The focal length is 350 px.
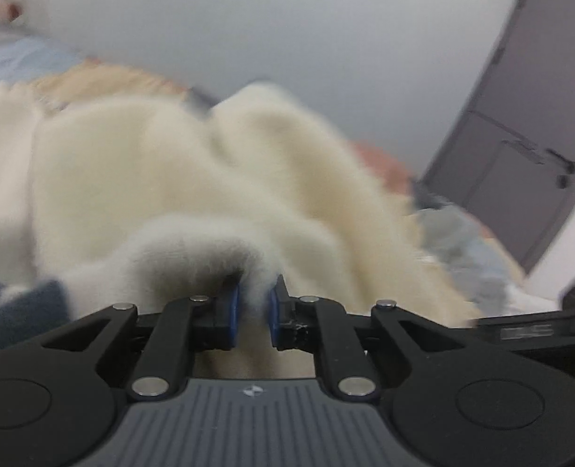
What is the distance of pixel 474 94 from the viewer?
1631 mm

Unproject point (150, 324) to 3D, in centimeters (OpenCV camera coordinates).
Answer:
(-3.8, 2.7, 9.2)

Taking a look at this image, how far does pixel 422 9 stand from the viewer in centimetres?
137.8

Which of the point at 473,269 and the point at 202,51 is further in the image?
the point at 202,51

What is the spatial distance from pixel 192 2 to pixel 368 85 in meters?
0.93

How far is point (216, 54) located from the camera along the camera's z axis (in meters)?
1.43

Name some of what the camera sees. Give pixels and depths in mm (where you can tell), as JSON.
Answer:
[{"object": "garment", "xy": [143, 168]}, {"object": "door", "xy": [545, 104], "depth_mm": 1142}]

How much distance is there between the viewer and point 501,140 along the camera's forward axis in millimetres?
1378

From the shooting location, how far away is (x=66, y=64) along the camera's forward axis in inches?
17.96

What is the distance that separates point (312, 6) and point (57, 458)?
1.70 meters

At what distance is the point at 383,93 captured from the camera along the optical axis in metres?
1.60

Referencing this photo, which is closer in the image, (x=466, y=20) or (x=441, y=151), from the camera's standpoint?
(x=466, y=20)

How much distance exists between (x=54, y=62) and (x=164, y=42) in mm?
1114

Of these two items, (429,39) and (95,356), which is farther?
(429,39)

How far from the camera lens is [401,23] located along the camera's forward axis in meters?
1.42

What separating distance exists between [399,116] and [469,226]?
1168 mm

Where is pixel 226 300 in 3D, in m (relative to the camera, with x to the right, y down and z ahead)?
(-0.020, 0.022, 0.113)

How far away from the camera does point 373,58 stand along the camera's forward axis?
1.50 meters
